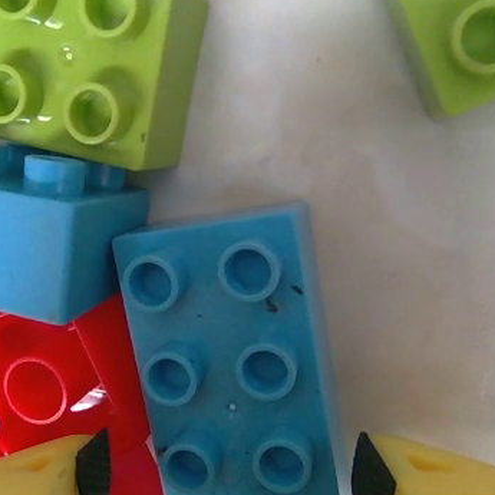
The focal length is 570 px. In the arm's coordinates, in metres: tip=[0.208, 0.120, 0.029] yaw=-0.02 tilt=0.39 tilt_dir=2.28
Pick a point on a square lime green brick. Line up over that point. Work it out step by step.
Square lime green brick: pixel (93, 36)
Going straight down, the gripper lands at: (234, 455)
Gap right in the image ≈ -0.022 m
Gap up in the image ≈ 0.070 m
Image right, in the arm's axes = (cos(yaw), sin(yaw)) = (cos(-0.02), sin(-0.02)) = (1.000, -0.020)
Image up, in the arm's axes = (-sin(yaw), cos(yaw)) = (0.020, 1.000)
Move = gap right × image right + gap up × image up = -0.022 × (1.000, -0.020) + 0.070 × (0.020, 1.000) = (-0.021, 0.070) m
New position = tip + move = (0.208, 0.120) + (-0.021, 0.070) = (0.187, 0.190) m
Length of the move = √((-0.021)² + 0.070²) = 0.073 m
Lined up to begin with (within 0.02 m)? 0.073 ≥ 0.02, so no
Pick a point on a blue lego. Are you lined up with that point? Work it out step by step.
Blue lego: pixel (221, 293)
Going straight down, the gripper lands at: (234, 455)
Gap right in the image ≈ -0.002 m
Gap up in the image ≈ 0.029 m
Image right, in the arm's axes = (cos(yaw), sin(yaw)) = (cos(-0.02), sin(-0.02)) = (1.000, -0.020)
Image up, in the arm's axes = (-sin(yaw), cos(yaw)) = (0.020, 1.000)
Move = gap right × image right + gap up × image up = -0.002 × (1.000, -0.020) + 0.029 × (0.020, 1.000) = (-0.001, 0.029) m
New position = tip + move = (0.208, 0.120) + (-0.001, 0.029) = (0.207, 0.149) m
Length of the move = √((-0.001)² + 0.029²) = 0.029 m
Lined up (within 0.02 m)? 0.029 ≥ 0.02, so no
